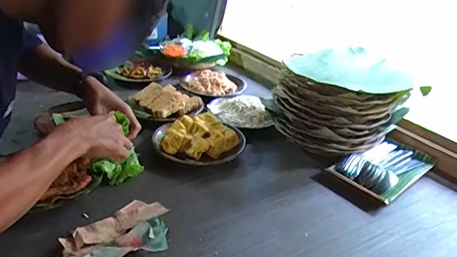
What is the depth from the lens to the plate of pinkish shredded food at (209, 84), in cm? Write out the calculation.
Edges: (182, 77), (245, 88)
Actual size across the view ≈ 18.3 cm
Size in the image = √((245 − 182)² + (88 − 77)²) = 64 px
Focal length ≈ 370 px
Distance = focal length × actual size / size in the image = 370 × 18.3 / 64 = 105.8 cm
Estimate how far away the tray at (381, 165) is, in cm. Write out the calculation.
Edges: (325, 169), (434, 160)
Actual size across the view ≈ 22.0 cm
Size in the image = √((434 − 325)² + (169 − 160)²) = 109 px
Distance = focal length × actual size / size in the image = 370 × 22.0 / 109 = 74.7 cm
